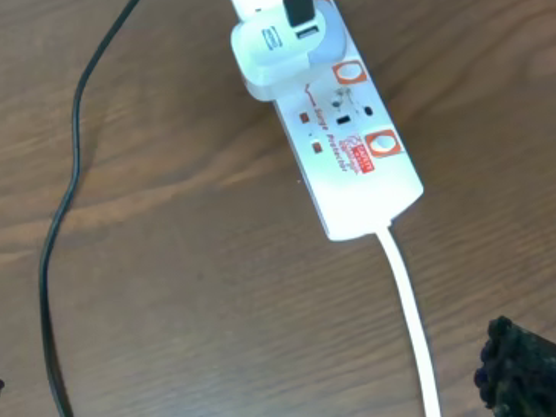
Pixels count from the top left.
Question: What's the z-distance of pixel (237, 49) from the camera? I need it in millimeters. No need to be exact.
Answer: ~311 mm

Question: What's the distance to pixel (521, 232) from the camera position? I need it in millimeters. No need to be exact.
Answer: ~332 mm

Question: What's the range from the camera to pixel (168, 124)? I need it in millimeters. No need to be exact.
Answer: ~359 mm

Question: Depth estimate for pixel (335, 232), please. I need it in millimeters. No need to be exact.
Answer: ~322 mm

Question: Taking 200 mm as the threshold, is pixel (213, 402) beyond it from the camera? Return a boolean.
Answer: True

